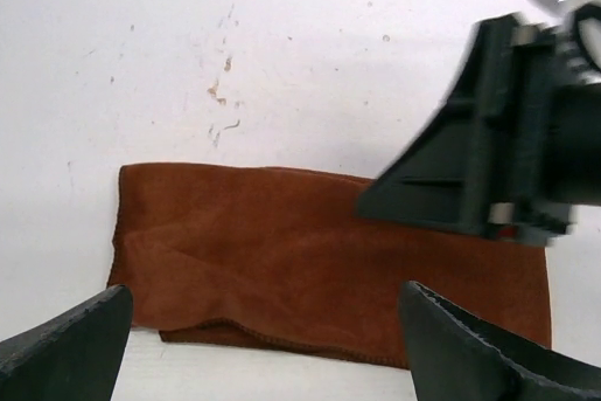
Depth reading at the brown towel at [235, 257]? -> 35.4 cm
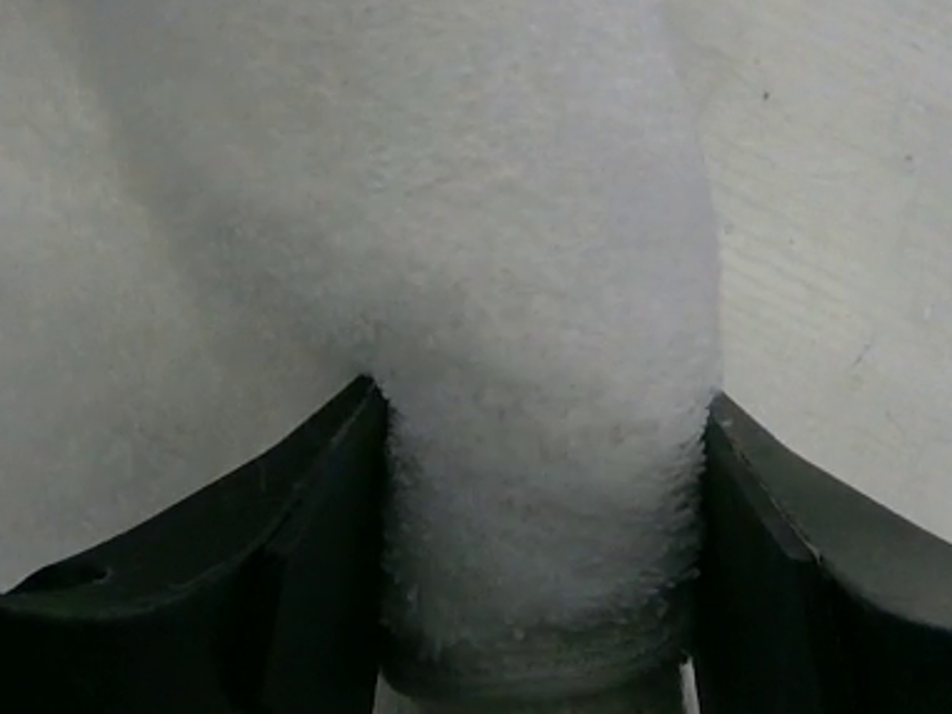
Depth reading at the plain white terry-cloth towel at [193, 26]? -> 17.5 cm
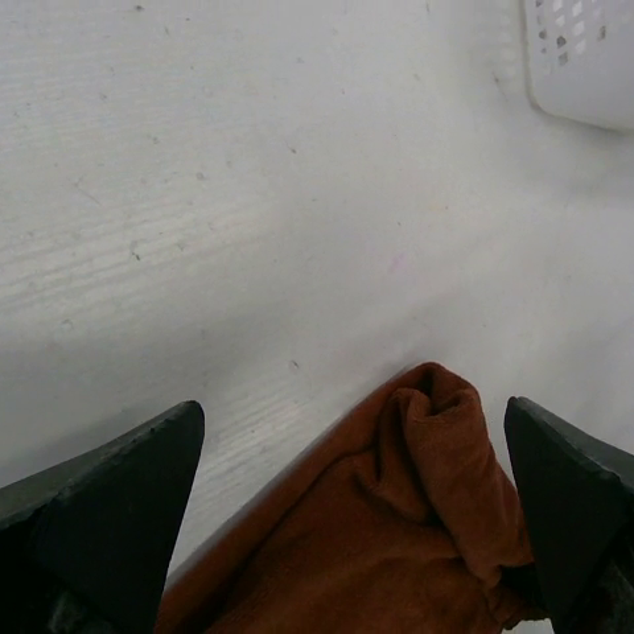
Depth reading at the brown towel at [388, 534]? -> 23.1 cm
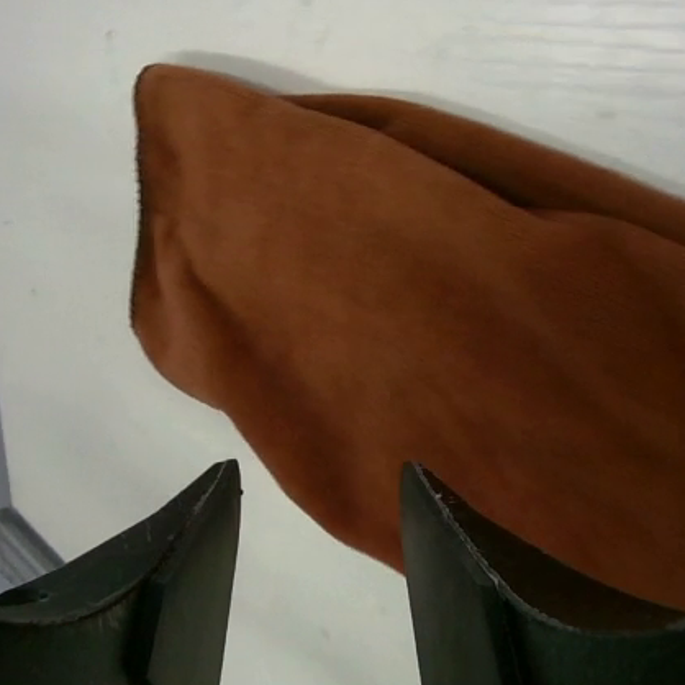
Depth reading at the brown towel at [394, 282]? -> 21.4 cm
